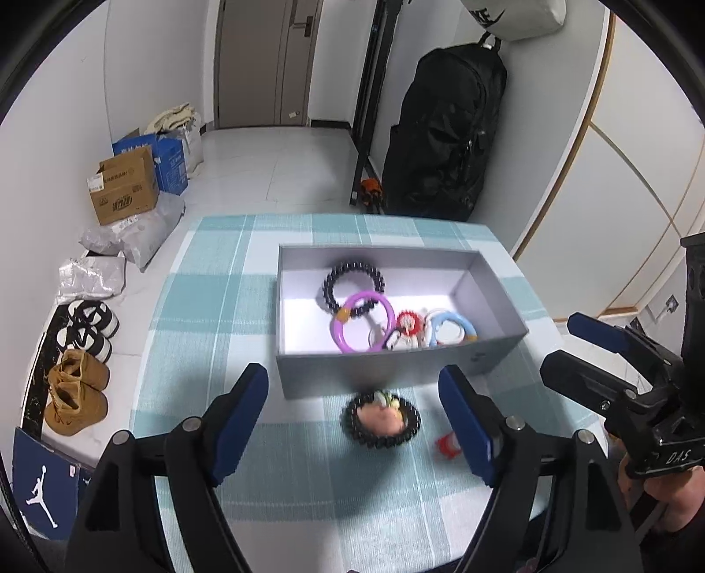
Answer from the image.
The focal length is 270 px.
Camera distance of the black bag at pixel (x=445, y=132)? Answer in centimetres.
That's 40.1 centimetres.
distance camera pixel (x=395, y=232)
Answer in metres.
The depth is 0.344 metres.
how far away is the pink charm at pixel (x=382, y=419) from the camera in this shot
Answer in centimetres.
The depth is 16.3 centimetres.
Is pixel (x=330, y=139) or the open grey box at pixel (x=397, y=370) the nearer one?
It looks like the open grey box at pixel (x=397, y=370) is nearer.
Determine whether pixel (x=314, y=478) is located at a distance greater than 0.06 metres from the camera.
yes
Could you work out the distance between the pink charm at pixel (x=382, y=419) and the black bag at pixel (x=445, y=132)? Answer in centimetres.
They're about 47.2 centimetres apart.
